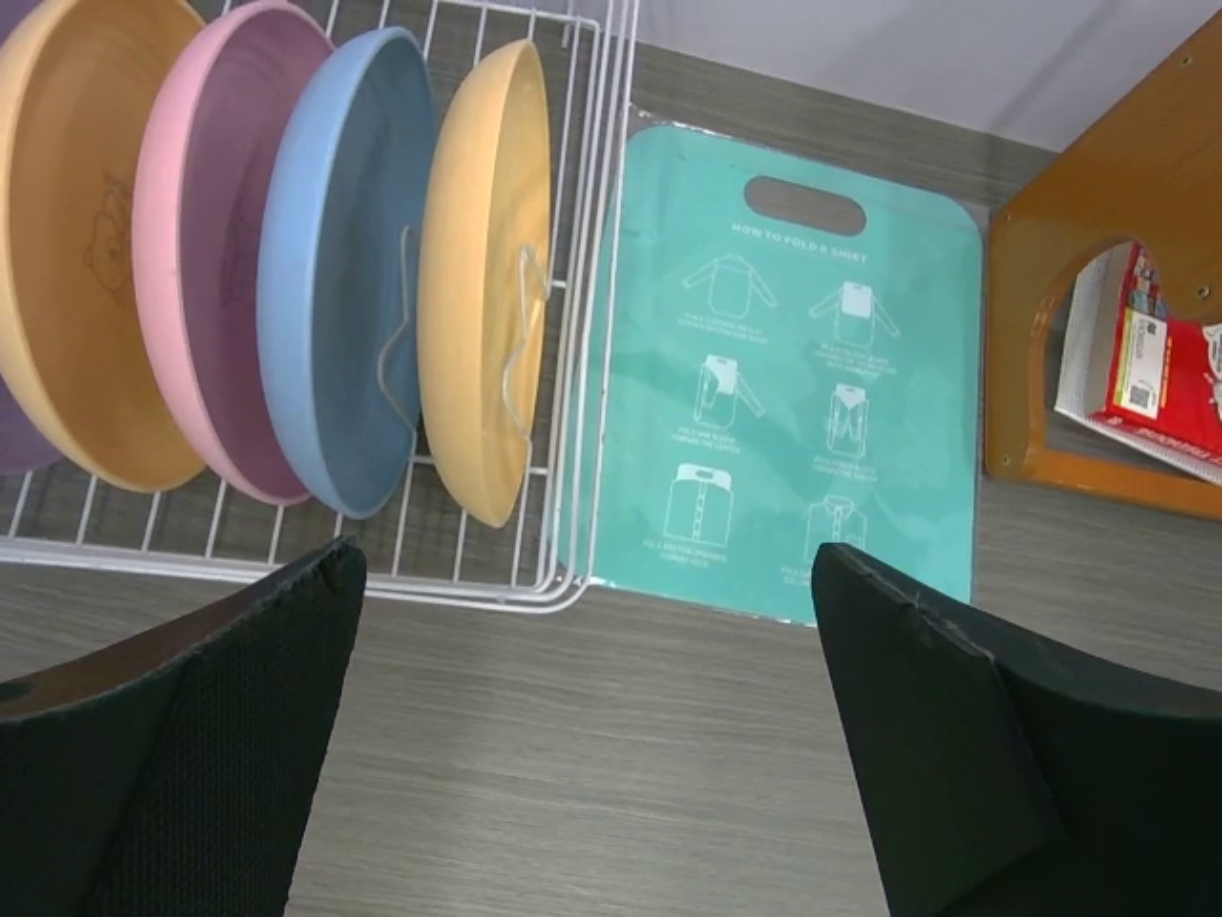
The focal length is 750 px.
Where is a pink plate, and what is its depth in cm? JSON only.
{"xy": [214, 90], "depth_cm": 24.6}
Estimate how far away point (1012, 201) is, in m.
0.48
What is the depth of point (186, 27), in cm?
30.0
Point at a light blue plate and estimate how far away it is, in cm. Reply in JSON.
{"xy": [379, 119], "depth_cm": 32.1}
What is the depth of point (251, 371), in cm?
26.7
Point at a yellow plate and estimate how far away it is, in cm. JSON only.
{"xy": [489, 182], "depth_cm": 22.8}
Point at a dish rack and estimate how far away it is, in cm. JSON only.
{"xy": [201, 530], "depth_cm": 37.9}
